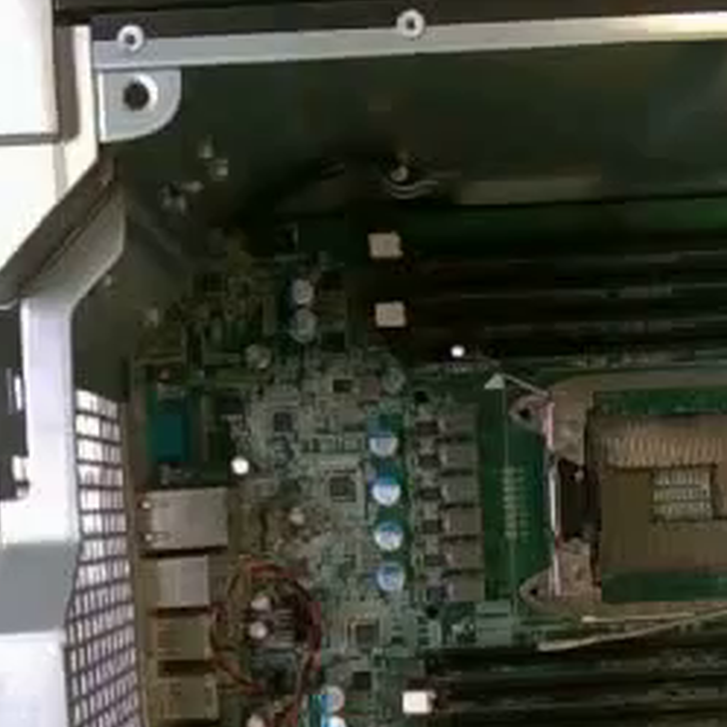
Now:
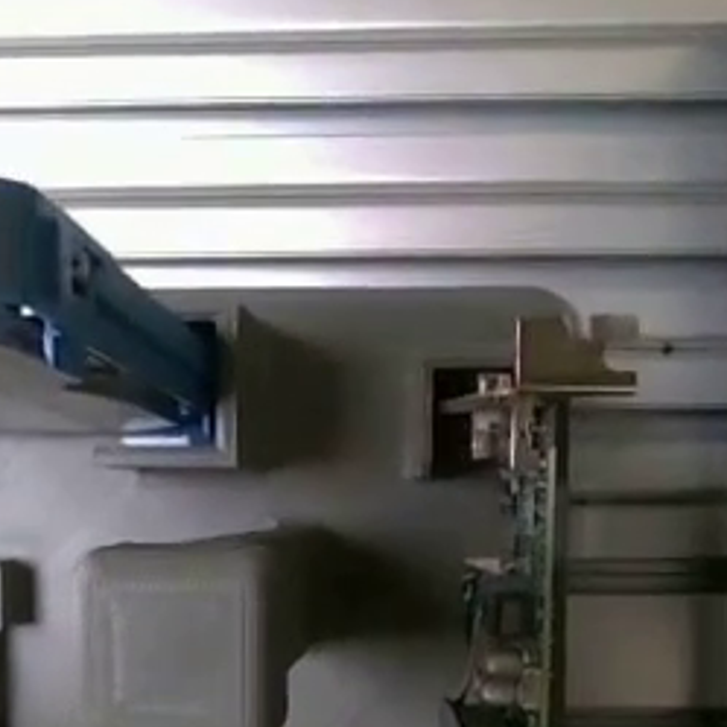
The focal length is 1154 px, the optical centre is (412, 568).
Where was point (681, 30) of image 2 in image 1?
hidden
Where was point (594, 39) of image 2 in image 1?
out of view
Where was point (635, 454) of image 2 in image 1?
hidden
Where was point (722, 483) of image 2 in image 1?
hidden
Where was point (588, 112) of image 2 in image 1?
out of view
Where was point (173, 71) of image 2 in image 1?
out of view
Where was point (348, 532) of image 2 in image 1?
out of view
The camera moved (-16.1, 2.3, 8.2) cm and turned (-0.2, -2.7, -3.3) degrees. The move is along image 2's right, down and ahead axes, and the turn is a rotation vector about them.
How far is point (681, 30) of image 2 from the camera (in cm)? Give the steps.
Same point in image 1: hidden, so can't triangulate
Estimated depth ≈ 29.8 cm
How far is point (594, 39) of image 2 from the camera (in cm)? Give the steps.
Same point in image 1: out of view, so can't triangulate
Estimated depth ≈ 29.9 cm
